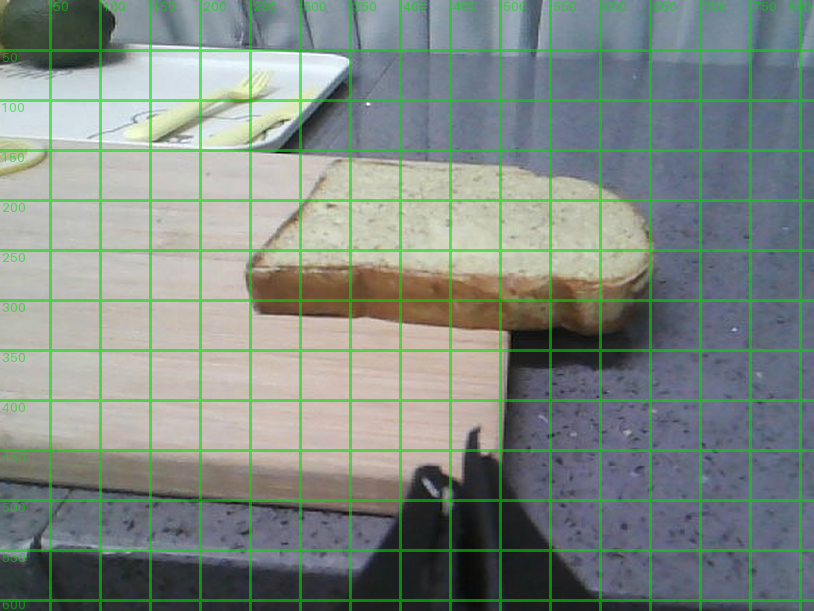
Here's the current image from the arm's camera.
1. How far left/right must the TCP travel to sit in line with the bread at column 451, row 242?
left: 0.2 cm
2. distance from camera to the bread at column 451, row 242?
26.4 cm
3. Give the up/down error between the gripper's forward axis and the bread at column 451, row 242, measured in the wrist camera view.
up: 0.7 cm
